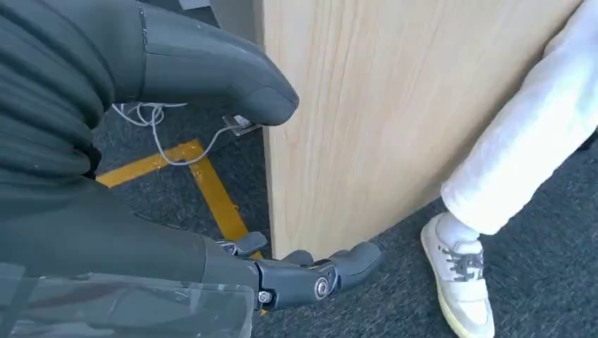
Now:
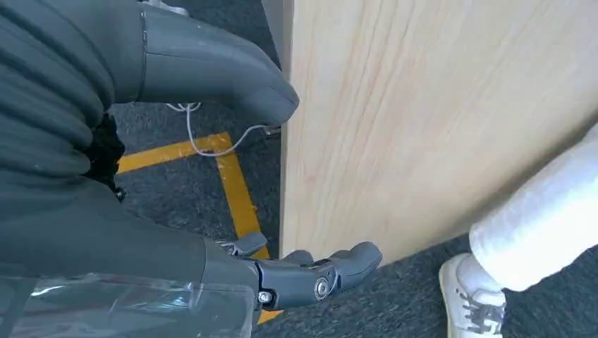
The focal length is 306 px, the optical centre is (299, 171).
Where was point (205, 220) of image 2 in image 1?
[189, 227]
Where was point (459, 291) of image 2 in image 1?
[441, 248]
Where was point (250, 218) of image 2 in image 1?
[234, 218]
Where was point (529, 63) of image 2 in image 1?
[465, 17]
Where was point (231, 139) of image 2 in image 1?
[201, 146]
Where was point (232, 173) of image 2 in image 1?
[208, 178]
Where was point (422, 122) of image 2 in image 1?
[383, 80]
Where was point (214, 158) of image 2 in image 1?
[188, 166]
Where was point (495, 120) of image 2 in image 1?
[445, 75]
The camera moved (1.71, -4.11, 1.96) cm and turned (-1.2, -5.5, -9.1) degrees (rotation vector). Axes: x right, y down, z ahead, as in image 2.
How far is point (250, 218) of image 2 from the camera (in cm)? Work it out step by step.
Same point in image 1: (234, 218)
Lens distortion: small
With the camera's turn undone = (234, 218) rotated by (1.2, 5.5, 9.1) degrees = (258, 202)
Disparity in y = 202 - 218 = -16 px
Pixels from centre = 202 - 171 = 31 px
Depth = (focal length * move down - pixels from centre * move ahead) / disparity = (306 * (-4.11) - 31 * 1.96) / (-16) = (-1257.66 - 60.76) / (-16) = -1318.42 / (-16) = 82.4 cm
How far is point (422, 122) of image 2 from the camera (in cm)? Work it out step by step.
Same point in image 1: (383, 80)
Lens distortion: small
With the camera's turn undone = (383, 80) rotated by (1.2, 5.5, 9.1) degrees = (431, 87)
Disparity in y = 87 - 122 = -35 px
Pixels from centre = 87 - 171 = -84 px
Depth = (focal length * move down - pixels from centre * move ahead) / disparity = (306 * (-4.11) - (-84) * 1.96) / (-35) = (-1257.66 - (-164.64)) / (-35) = -1093.02 / (-35) = 31.2 cm
